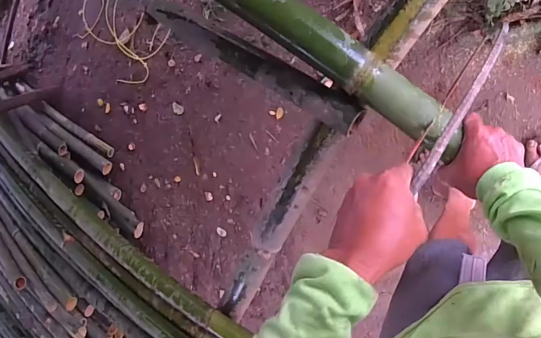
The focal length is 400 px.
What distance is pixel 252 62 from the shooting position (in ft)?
1.766

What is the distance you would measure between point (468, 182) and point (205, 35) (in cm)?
43.0

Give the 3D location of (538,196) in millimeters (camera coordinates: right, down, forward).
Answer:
(280, 24, 353)

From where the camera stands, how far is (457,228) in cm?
86.3

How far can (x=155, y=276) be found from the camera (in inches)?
34.13

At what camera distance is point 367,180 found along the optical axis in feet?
1.113

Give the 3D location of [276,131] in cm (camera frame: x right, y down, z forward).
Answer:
(1.5, -11.8, 128.8)

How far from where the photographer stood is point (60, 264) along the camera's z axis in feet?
3.536

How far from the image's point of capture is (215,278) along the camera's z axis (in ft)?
5.208

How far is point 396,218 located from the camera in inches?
12.80

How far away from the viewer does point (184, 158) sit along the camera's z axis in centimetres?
150.8

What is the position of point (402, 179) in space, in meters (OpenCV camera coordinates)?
(0.114, 0.009, 0.333)

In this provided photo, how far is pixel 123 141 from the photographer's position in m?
1.676

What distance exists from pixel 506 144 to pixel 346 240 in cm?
24.4
